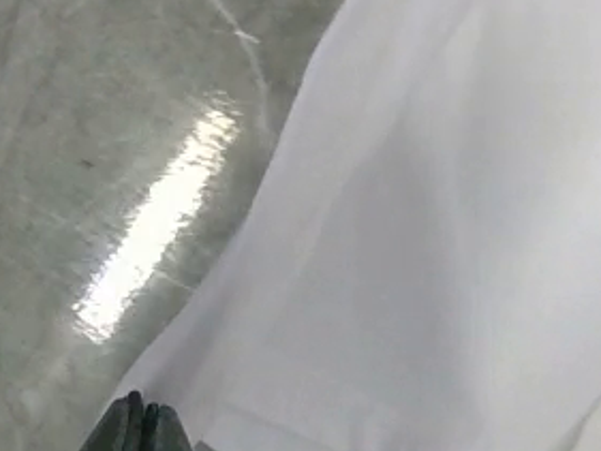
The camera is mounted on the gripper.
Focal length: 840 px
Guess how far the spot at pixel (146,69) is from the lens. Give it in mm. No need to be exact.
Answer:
Around 252 millimeters
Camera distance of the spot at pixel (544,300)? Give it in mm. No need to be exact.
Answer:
Around 261 millimeters
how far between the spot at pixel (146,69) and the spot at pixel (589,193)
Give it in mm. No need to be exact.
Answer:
Around 135 millimeters
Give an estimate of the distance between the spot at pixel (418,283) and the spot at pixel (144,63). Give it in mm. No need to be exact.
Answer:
Around 105 millimeters
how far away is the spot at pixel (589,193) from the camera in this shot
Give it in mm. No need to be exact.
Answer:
Around 260 millimeters
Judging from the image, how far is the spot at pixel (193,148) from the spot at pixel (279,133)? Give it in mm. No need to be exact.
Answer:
Around 26 millimeters
